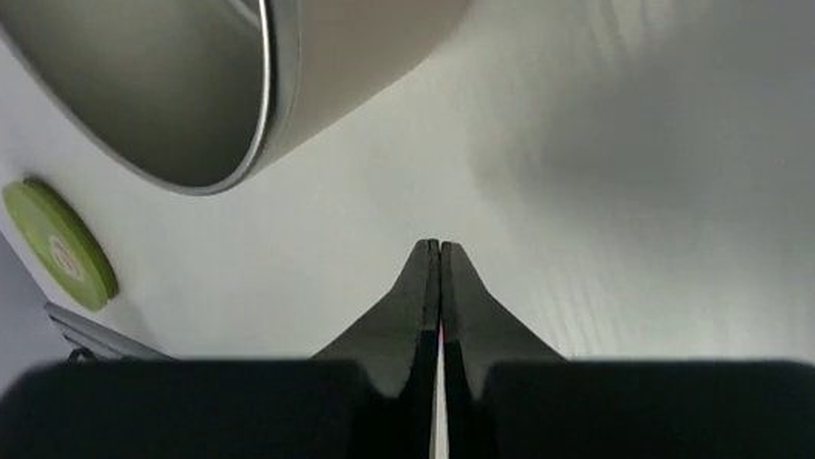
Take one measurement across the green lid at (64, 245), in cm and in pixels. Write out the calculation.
Actual size: about 10.9 cm
Endpoints: (17, 182), (107, 302)
Apparent size = sqrt((107 - 17)^2 + (302 - 182)^2) = 150 px
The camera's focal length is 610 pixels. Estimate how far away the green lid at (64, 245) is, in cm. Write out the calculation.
Depth = focal length * actual size / apparent size = 610 * 10.9 / 150 = 44.3 cm
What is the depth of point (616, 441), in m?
0.031
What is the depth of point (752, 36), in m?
0.108
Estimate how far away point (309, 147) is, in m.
0.209
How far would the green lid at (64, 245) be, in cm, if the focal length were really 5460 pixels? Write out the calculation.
Depth = focal length * actual size / apparent size = 5460 * 10.9 / 150 = 396.8 cm
